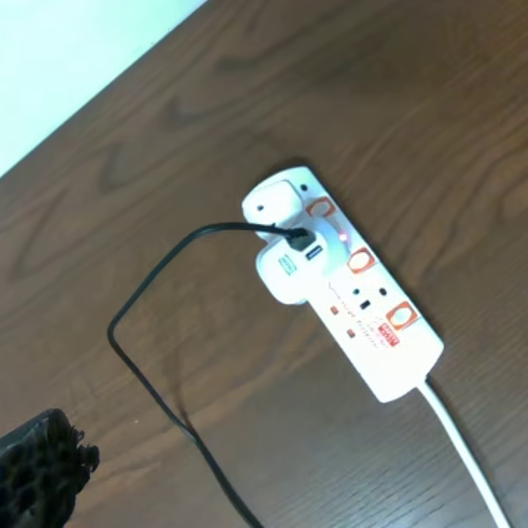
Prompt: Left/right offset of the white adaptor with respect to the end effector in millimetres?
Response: 20 to the right

